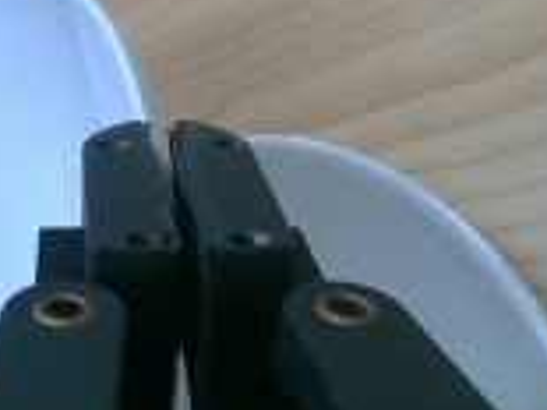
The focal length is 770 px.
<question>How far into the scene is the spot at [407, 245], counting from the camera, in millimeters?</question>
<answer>about 180 millimeters</answer>
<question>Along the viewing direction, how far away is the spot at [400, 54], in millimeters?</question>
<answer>about 205 millimeters</answer>
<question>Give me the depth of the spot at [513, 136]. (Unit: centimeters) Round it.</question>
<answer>about 18 centimeters</answer>
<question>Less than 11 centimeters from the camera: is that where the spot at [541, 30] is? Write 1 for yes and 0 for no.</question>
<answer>0</answer>
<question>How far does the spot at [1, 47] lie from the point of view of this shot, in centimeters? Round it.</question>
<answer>about 20 centimeters</answer>
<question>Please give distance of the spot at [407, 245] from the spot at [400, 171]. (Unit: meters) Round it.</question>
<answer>about 0.02 meters</answer>
